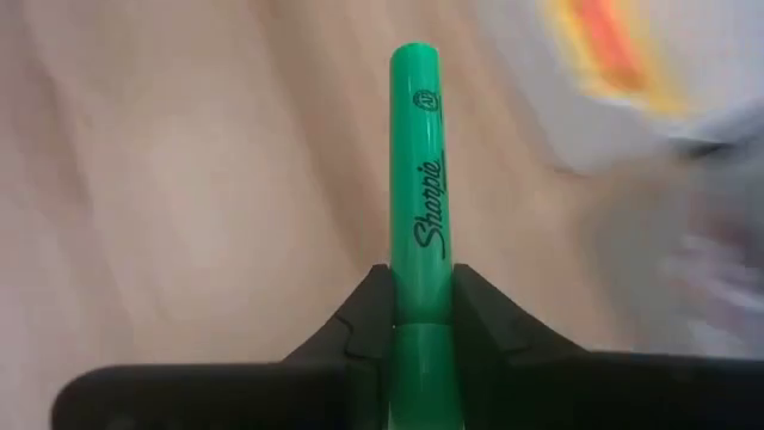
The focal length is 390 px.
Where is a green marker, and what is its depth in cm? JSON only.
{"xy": [425, 407], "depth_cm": 8.0}
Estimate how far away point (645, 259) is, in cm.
24.8
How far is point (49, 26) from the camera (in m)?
0.200
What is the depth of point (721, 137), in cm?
28.0
